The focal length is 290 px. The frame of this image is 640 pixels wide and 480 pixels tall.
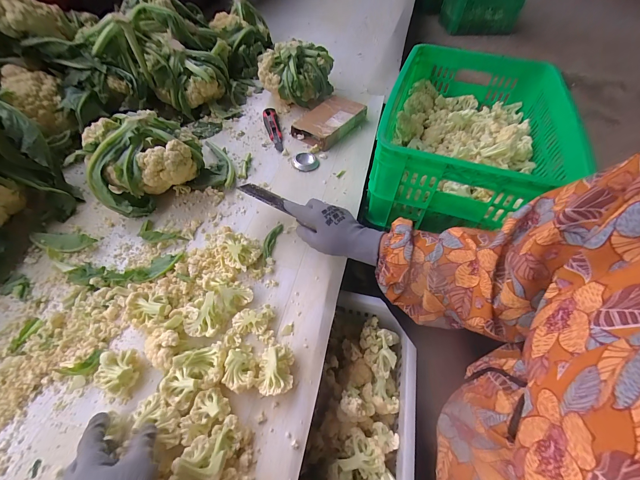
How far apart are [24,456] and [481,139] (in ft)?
3.264

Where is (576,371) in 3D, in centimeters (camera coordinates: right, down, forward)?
(15.8, 8.1, 17.7)

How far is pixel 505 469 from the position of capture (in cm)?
27.6

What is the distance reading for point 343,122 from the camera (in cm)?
77.2

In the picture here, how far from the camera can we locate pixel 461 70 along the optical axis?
2.968 ft

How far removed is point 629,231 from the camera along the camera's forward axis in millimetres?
206

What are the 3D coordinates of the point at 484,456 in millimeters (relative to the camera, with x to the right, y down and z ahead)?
(169, 222, 296)

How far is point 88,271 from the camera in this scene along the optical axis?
490mm

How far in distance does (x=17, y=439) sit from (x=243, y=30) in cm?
132.9

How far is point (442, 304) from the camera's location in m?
0.407

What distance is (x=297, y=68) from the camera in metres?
0.896

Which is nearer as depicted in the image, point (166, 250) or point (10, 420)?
point (10, 420)

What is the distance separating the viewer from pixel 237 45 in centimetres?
113.4

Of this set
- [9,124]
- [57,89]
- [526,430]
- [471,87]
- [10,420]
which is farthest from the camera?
[471,87]

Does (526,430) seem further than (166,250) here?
No

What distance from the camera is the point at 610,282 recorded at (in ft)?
0.671

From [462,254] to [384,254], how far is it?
10.2cm

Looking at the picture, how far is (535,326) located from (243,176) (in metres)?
0.583

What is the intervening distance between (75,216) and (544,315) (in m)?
0.768

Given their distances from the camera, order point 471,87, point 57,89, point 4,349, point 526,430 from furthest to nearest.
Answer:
1. point 471,87
2. point 57,89
3. point 4,349
4. point 526,430

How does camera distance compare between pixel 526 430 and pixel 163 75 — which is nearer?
pixel 526 430

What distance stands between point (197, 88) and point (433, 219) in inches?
27.52

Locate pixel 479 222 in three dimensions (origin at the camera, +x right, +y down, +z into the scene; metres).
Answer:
(0.311, -0.035, 0.560)
